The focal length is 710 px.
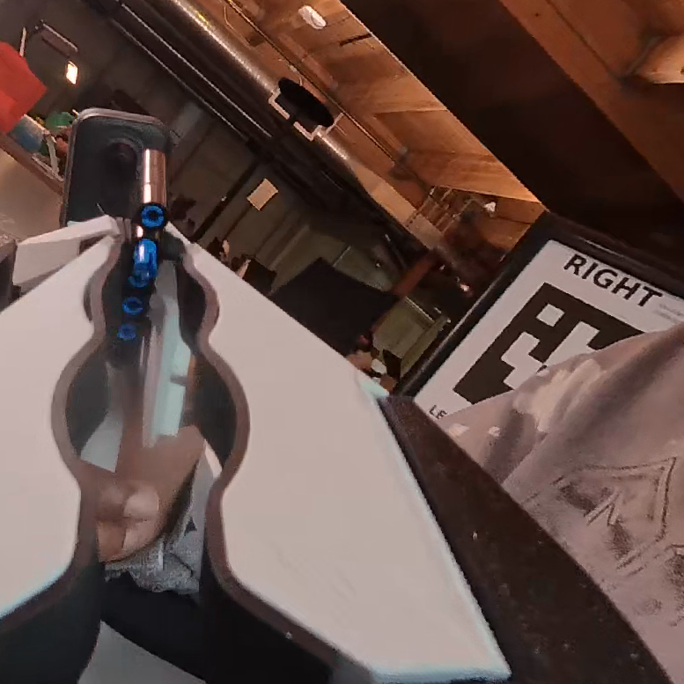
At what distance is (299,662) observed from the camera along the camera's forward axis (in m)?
0.07

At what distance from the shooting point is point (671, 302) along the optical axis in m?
0.79

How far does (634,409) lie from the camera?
39.1 centimetres

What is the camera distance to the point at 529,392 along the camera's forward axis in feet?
1.47

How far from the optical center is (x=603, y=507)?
357 millimetres

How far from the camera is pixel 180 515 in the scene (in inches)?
10.87

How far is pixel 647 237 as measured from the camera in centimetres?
525.6

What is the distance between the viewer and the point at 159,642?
1.154ft

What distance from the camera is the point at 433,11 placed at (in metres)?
4.47

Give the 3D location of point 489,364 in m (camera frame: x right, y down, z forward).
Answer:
(0.144, 0.022, 0.836)
